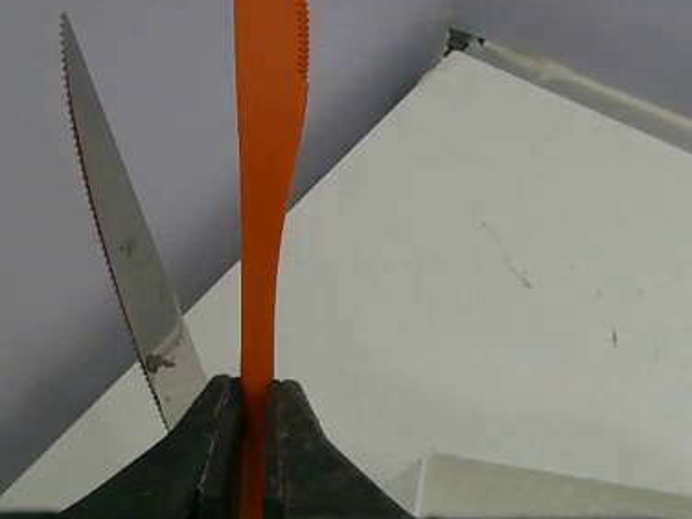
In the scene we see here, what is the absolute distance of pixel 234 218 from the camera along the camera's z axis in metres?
0.415

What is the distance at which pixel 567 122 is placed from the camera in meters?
0.441

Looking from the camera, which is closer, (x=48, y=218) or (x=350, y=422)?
(x=48, y=218)

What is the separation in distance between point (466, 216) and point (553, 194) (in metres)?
0.050

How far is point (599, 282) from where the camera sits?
375 millimetres

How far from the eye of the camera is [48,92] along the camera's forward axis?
0.882ft

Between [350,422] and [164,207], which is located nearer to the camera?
[350,422]

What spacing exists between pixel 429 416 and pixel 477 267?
0.089 meters

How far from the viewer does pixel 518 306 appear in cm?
36.8

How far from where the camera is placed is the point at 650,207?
404 millimetres

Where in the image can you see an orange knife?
[265, 138]

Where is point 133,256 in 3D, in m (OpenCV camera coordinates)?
(-0.042, -0.001, 0.140)

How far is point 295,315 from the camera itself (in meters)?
0.368

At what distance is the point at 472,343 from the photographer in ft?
1.168

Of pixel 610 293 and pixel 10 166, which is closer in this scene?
pixel 10 166

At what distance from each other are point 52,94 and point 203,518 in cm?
23.5

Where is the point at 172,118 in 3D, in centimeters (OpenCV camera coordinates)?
(-8.1, -6.5, 33.3)

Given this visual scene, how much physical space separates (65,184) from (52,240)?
27 mm
